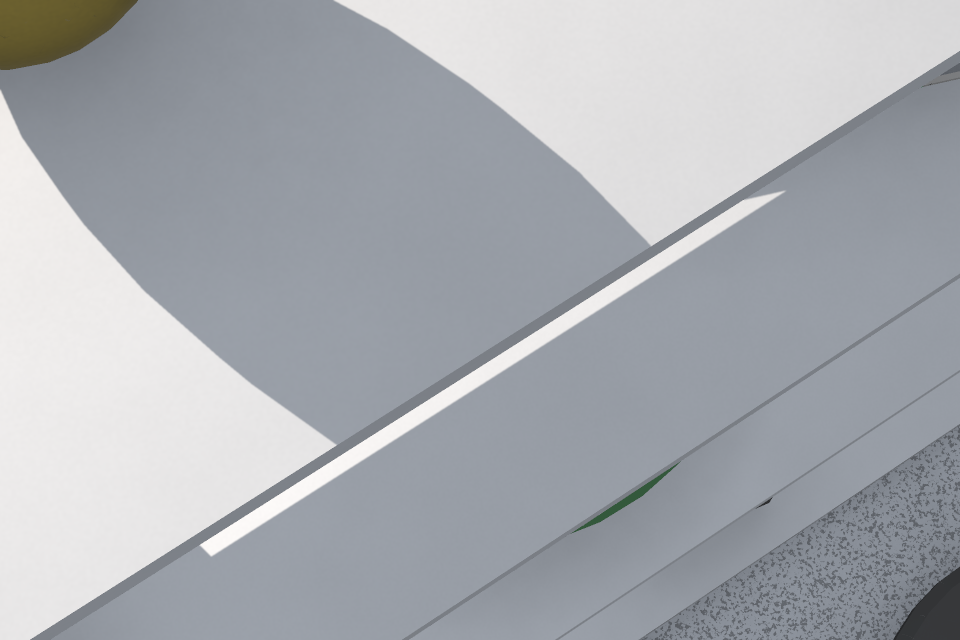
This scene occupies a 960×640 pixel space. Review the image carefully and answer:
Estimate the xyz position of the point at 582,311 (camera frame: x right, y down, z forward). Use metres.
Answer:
(0.024, -0.002, 0.449)

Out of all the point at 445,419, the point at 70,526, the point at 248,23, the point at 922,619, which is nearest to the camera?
the point at 70,526

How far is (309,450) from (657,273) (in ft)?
0.681

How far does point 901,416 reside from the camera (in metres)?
0.810

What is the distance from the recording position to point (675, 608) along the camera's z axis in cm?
78.6

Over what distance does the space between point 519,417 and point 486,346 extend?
7.19 inches

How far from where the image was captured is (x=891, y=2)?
27.5cm

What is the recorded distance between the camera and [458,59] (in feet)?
0.895

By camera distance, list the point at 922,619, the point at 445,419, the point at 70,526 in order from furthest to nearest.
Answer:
the point at 922,619
the point at 445,419
the point at 70,526

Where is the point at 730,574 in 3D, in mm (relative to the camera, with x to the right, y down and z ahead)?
(101, 103, 790)

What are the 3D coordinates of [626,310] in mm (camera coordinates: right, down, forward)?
(34, -2, 449)

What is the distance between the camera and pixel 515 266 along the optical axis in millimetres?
264

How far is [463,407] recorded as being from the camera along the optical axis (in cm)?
44.3

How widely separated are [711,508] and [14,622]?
1.283 ft

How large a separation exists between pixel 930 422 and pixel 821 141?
560 mm

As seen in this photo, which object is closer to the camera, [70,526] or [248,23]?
[70,526]

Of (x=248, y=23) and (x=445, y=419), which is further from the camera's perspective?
(x=445, y=419)

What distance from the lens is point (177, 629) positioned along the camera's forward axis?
428 mm

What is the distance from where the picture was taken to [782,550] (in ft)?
2.622

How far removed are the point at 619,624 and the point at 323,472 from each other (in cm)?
36.9

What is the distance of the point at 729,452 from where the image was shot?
24.50 inches

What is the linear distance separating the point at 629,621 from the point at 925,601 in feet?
0.386

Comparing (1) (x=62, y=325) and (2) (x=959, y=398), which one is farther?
(2) (x=959, y=398)
